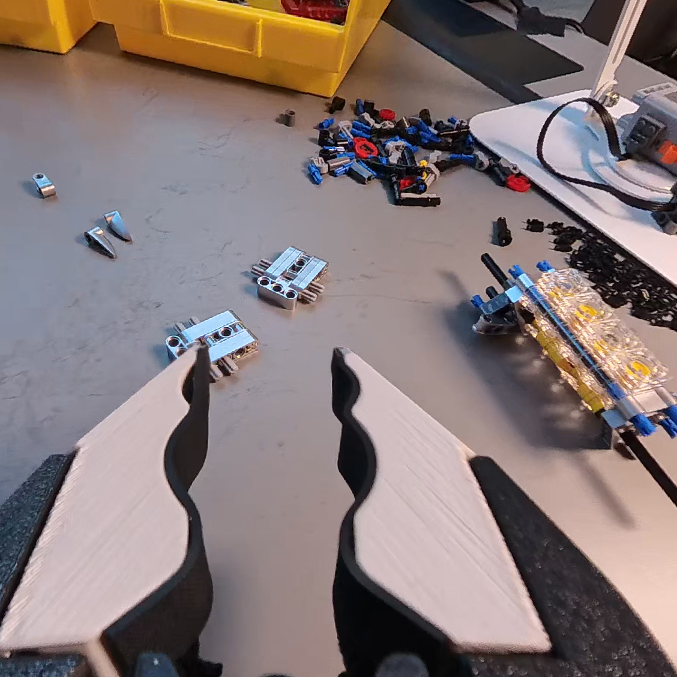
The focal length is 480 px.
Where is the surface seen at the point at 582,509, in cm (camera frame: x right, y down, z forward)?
(9.9, 7.3, 20.6)

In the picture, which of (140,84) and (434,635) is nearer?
(434,635)

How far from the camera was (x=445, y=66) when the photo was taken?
0.491 metres

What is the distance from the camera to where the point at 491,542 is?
0.251 feet

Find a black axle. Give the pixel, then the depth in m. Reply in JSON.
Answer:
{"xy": [657, 472], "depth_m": 0.204}

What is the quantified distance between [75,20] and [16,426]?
1.244ft

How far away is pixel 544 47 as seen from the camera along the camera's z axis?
0.548 meters

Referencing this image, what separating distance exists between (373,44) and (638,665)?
21.33 inches

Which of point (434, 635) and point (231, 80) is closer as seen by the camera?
point (434, 635)

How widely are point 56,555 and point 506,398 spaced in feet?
0.700

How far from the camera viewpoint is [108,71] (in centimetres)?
40.4

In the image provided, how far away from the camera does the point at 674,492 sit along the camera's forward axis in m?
0.198

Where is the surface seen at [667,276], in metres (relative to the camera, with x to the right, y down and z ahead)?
(0.187, -0.031, 0.316)

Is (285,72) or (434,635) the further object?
(285,72)

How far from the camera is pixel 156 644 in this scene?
0.060 metres

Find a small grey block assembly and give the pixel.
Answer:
(210, 337)

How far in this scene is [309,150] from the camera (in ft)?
1.201

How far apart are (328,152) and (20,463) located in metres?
0.278

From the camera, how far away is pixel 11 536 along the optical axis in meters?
0.067
